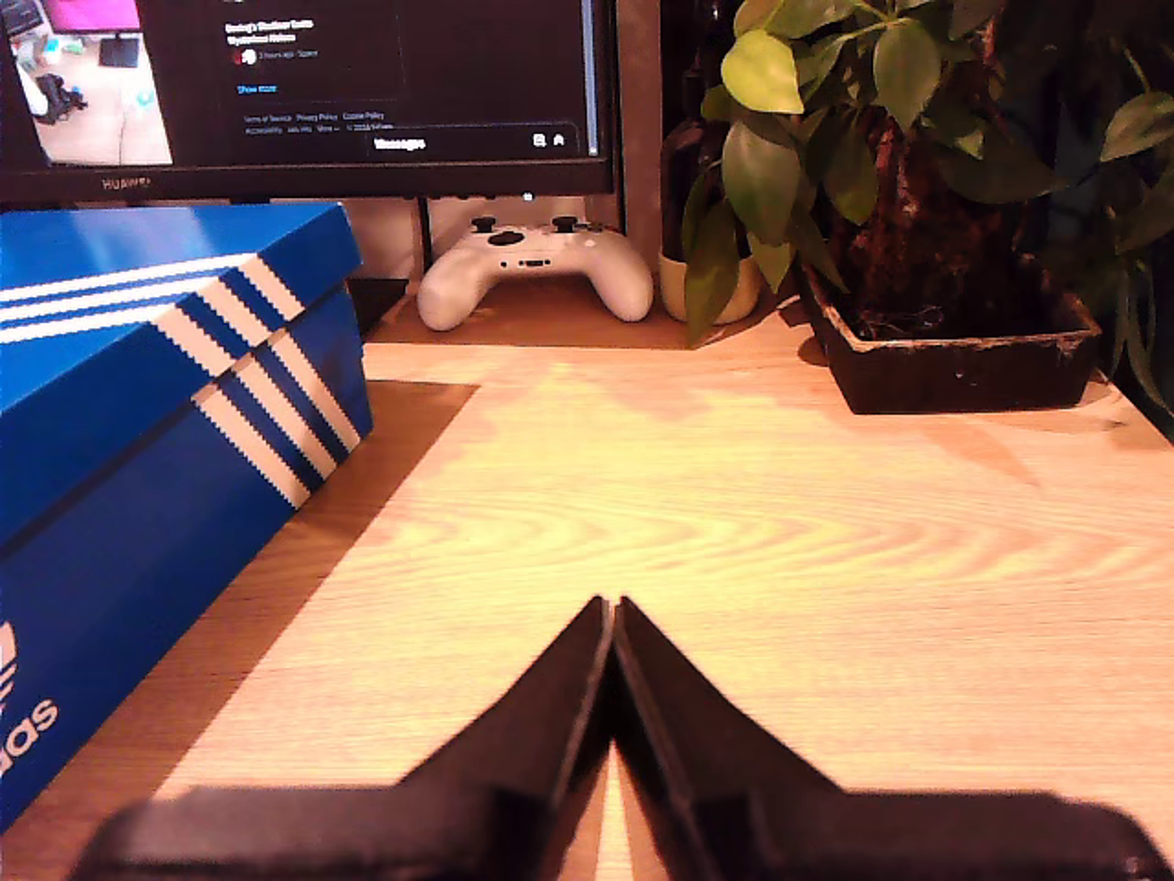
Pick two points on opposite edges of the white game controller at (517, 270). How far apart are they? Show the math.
True size ~ 14.6 cm
Opposite edges: (425, 275), (645, 264)
Apparent size = sqrt((645 - 425)**2 + (275 - 264)**2) = 220 px
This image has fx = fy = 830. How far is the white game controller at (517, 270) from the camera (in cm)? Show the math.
Depth = focal length * true size / apparent size = 830 * 14.6 / 220 = 55.1 cm
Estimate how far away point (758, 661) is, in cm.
29.5
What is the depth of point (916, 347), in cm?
40.3
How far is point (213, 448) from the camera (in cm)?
32.3
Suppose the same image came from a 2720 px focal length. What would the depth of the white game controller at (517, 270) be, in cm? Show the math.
Depth = focal length * true size / apparent size = 2720 * 14.6 / 220 = 180.5 cm
